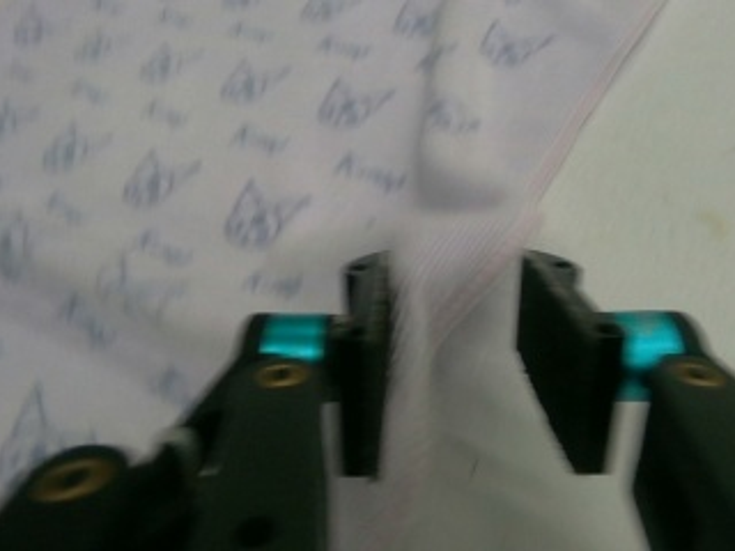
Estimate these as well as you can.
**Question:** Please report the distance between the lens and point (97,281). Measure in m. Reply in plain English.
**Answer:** Looking through the camera, point (97,281) is about 0.17 meters away.

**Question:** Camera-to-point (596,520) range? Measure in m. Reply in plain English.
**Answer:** Measured from the camera, point (596,520) is 0.10 meters away.

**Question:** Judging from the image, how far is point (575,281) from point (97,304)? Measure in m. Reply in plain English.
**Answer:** distance from point (575,281) to point (97,304) is roughly 0.15 meters

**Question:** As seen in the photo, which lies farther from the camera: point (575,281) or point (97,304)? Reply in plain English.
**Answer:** Out of point (575,281) and point (97,304), the one further from the camera is point (97,304).

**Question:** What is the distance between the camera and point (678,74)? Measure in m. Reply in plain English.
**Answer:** Looking through the camera, point (678,74) is about 0.17 meters away.

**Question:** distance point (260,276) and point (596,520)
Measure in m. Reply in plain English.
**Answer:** The estimated distance from point (596,520) to point (260,276) is 0.11 meters.

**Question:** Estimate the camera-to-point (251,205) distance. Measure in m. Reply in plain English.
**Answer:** Point (251,205) sits 0.18 meters from the camera.

